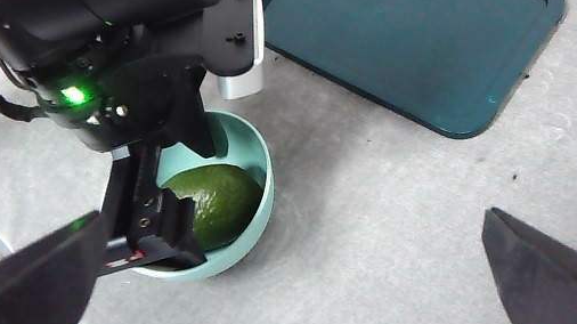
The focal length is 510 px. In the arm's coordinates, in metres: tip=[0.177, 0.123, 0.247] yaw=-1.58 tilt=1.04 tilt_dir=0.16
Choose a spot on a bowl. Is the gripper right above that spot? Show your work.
Bowl: pixel (263, 171)
Where the gripper would land: below the image
Error right in the image ≈ -0.074 m
Error up in the image ≈ 0.128 m
Image right, in the arm's axes = (cos(yaw), sin(yaw)) = (cos(-1.58), sin(-1.58)) = (-0.009, -1.000)
Image up, in the arm's axes = (-sin(yaw), cos(yaw)) = (1.000, -0.009)
Move = error right × image right + error up × image up = -0.074 × (-0.009, -1.000) + 0.128 × (1.000, -0.009) = (0.129, 0.073) m
Goal = tip + move = (0.177, 0.123) + (0.129, 0.073) = (0.306, 0.196) m
Length of the move = √(0.129² + 0.073²) = 0.148 m
Lined up (within 0.02 m)? 0.148 ≥ 0.02, so no
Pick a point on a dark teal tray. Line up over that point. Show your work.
Dark teal tray: pixel (412, 24)
Where the gripper would land: below the image
Error right in the image ≈ 0.045 m
Error up in the image ≈ 0.268 m
Image right, in the arm's axes = (cos(yaw), sin(yaw)) = (cos(-1.58), sin(-1.58)) = (-0.009, -1.000)
Image up, in the arm's axes = (-sin(yaw), cos(yaw)) = (1.000, -0.009)
Move = error right × image right + error up × image up = 0.045 × (-0.009, -1.000) + 0.268 × (1.000, -0.009) = (0.268, -0.047) m
Goal = tip + move = (0.177, 0.123) + (0.268, -0.047) = (0.445, 0.076) m
Length of the move = √(0.268² + (-0.047)²) = 0.272 m
Lined up before moving (within 0.02 m)? 0.272 ≥ 0.02, so no
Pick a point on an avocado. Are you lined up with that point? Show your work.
Avocado: pixel (218, 200)
Where the gripper would land: below the image
Error right in the image ≈ -0.095 m
Error up in the image ≈ 0.096 m
Image right, in the arm's axes = (cos(yaw), sin(yaw)) = (cos(-1.58), sin(-1.58)) = (-0.009, -1.000)
Image up, in the arm's axes = (-sin(yaw), cos(yaw)) = (1.000, -0.009)
Move = error right × image right + error up × image up = -0.095 × (-0.009, -1.000) + 0.096 × (1.000, -0.009) = (0.097, 0.094) m
Goal = tip + move = (0.177, 0.123) + (0.097, 0.094) = (0.274, 0.217) m
Length of the move = √(0.097² + 0.094²) = 0.135 m
Lined up (within 0.02 m)? 0.135 ≥ 0.02, so no
